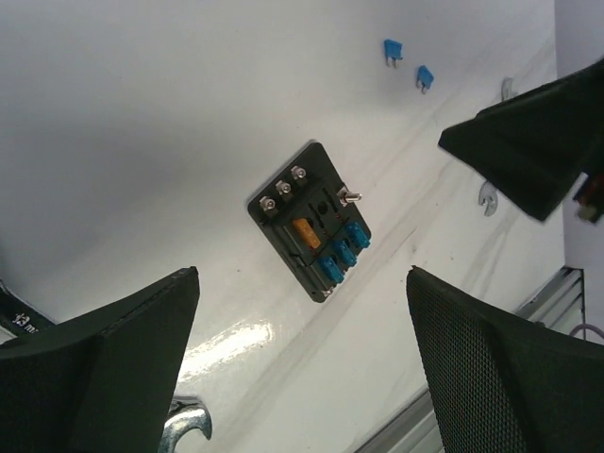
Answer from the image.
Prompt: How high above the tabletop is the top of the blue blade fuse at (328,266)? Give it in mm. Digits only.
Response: 28

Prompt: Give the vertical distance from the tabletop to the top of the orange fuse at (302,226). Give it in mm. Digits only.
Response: 27

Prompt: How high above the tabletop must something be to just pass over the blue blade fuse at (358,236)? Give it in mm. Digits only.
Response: 29

